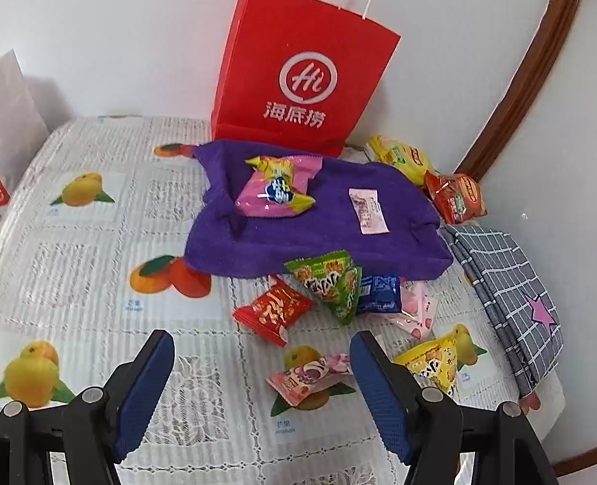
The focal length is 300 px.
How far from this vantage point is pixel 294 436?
0.21m

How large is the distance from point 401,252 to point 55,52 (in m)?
0.66

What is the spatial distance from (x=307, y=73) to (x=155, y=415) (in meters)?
0.44

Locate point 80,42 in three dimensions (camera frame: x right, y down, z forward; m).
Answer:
(-0.345, -0.345, 0.311)

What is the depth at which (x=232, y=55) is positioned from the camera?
335mm

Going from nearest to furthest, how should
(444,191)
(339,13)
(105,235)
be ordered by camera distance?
(105,235)
(339,13)
(444,191)

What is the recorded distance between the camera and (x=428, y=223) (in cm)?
44.5

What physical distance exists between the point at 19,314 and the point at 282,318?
0.854 ft

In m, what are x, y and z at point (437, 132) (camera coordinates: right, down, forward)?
(0.361, -0.280, 0.669)

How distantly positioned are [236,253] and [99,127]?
370mm

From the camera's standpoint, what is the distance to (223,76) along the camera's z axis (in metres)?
0.39

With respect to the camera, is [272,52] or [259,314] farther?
[272,52]

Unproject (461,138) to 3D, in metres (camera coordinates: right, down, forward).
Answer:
(0.454, -0.286, 0.699)

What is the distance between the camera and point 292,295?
0.971 ft

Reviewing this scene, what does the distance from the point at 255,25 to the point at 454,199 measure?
1.558ft

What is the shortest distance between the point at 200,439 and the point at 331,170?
0.42m

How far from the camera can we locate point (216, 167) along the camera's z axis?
14.52 inches

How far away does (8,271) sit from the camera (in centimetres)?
19.9

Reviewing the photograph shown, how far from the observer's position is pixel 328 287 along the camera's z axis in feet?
0.96

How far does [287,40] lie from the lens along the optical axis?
0.33 metres

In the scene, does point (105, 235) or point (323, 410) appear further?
point (105, 235)

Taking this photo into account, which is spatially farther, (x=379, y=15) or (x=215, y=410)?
(x=379, y=15)

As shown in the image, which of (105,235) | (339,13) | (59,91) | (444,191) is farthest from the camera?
(444,191)
